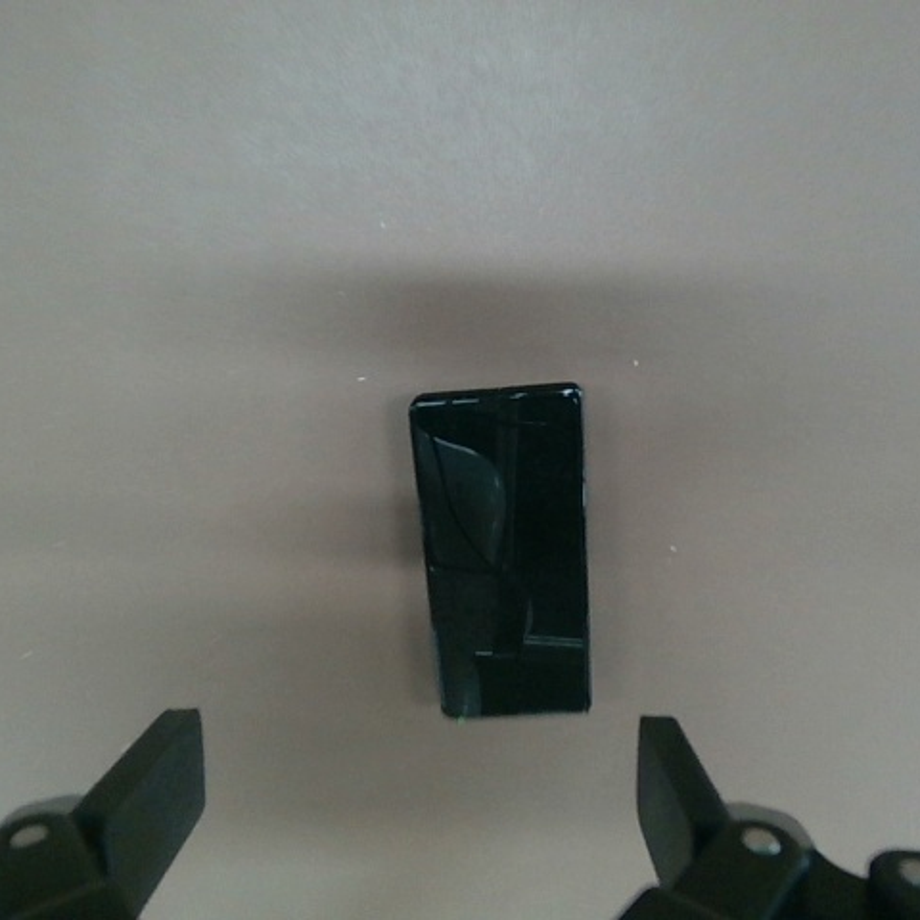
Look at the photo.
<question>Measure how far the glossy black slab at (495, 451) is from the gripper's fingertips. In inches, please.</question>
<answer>6.3 inches</answer>
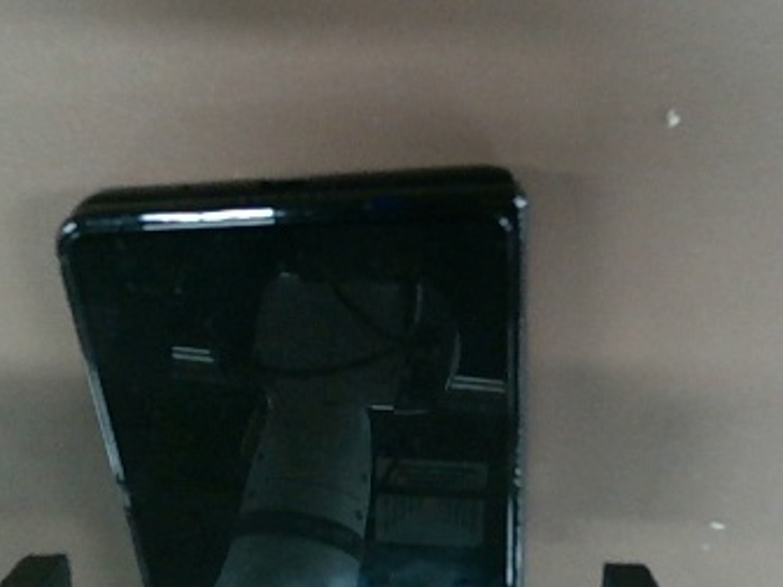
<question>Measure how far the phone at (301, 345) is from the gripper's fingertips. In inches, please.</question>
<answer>2.0 inches</answer>
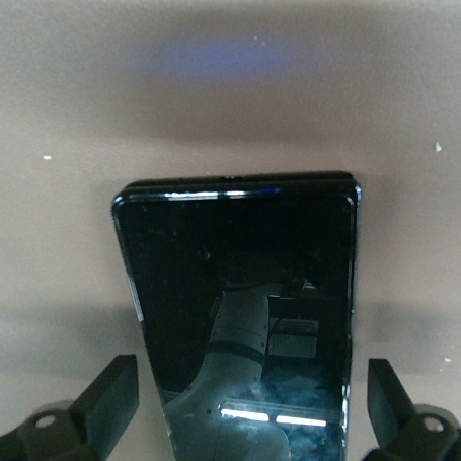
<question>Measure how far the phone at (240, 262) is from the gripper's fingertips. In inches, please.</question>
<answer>2.6 inches</answer>
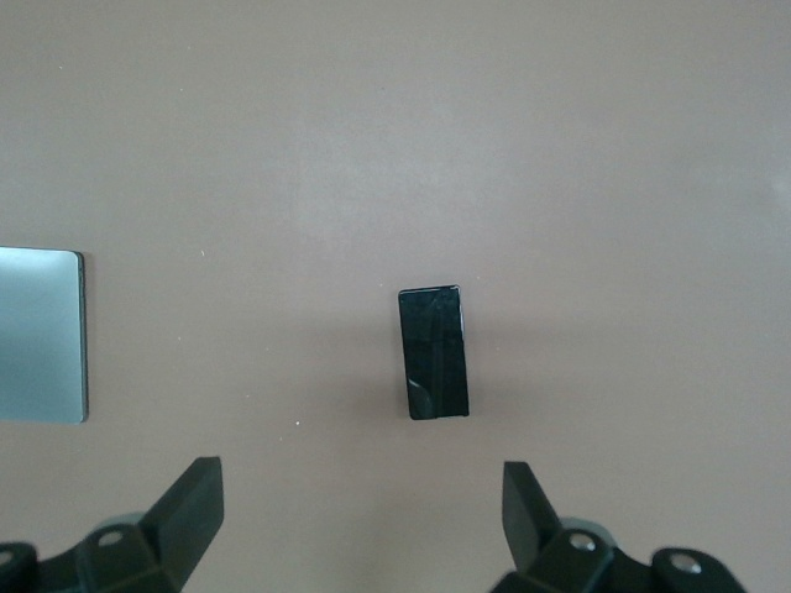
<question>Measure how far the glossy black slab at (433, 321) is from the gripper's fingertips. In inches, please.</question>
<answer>15.6 inches</answer>
